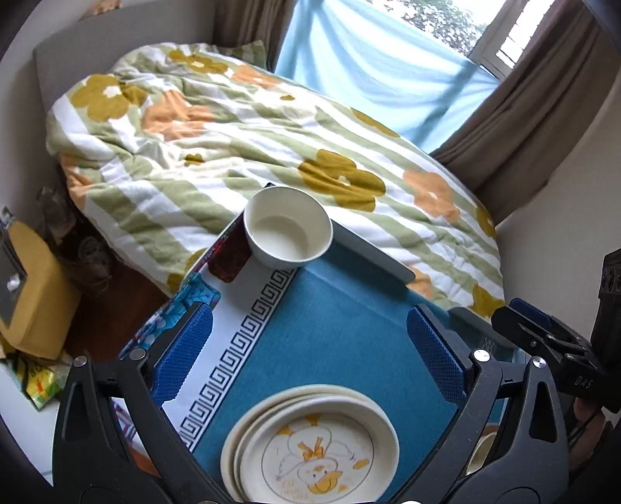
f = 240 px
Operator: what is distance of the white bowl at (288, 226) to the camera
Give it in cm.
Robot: Depth: 34.3 cm.
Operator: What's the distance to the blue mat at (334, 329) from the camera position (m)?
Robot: It's about 0.291 m away.
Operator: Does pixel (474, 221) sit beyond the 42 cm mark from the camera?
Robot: Yep
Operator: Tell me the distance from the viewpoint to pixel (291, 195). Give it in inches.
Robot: Roughly 12.7 in.
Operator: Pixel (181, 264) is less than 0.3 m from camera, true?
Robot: Nope
